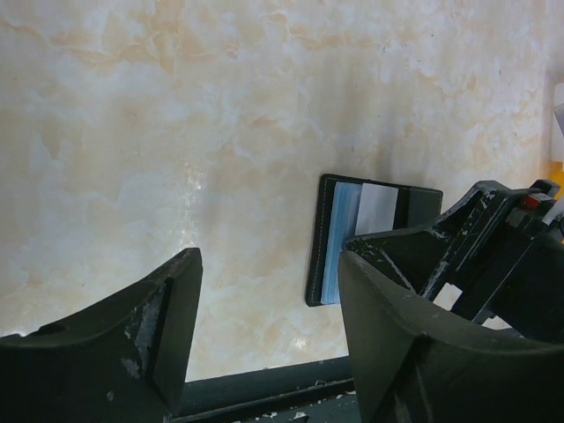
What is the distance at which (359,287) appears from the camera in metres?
0.114

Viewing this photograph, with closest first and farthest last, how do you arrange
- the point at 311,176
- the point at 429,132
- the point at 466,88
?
the point at 311,176
the point at 429,132
the point at 466,88

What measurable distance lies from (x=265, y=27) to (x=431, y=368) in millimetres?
238

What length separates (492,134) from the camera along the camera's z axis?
0.434 m

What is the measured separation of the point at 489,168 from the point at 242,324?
34.0cm

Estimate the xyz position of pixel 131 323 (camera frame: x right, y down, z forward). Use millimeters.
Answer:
(-31, 23, 77)

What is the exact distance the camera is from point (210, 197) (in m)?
0.242

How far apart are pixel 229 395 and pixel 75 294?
0.453 ft

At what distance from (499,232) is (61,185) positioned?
0.781ft

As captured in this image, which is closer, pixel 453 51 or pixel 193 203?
pixel 193 203

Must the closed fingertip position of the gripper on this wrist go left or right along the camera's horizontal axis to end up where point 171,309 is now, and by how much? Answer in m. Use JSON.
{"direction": "left", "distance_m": 0.025}

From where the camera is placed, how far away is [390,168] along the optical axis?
1.117 ft

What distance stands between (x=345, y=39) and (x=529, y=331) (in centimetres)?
23.0

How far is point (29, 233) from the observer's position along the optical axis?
0.185 m

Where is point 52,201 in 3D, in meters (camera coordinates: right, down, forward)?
(-0.118, -0.005, 0.190)

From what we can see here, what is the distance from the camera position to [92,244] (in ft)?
0.668

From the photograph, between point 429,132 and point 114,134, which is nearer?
point 114,134

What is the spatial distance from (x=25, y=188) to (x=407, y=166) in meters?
0.298

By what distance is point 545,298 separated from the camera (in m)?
0.209

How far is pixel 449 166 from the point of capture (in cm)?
39.5

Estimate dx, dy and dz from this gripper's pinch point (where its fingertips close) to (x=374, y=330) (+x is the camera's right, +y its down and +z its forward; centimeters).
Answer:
(3.0, 1.1, -5.1)

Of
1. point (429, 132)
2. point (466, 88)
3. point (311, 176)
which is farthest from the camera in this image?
point (466, 88)

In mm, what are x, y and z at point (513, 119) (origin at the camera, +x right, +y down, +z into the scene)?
(274, -109, 459)

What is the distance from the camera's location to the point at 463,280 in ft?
0.766

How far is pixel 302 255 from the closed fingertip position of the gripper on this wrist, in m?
0.146

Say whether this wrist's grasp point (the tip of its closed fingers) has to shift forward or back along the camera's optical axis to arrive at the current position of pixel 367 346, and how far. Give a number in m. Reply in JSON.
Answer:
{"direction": "back", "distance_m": 0.044}
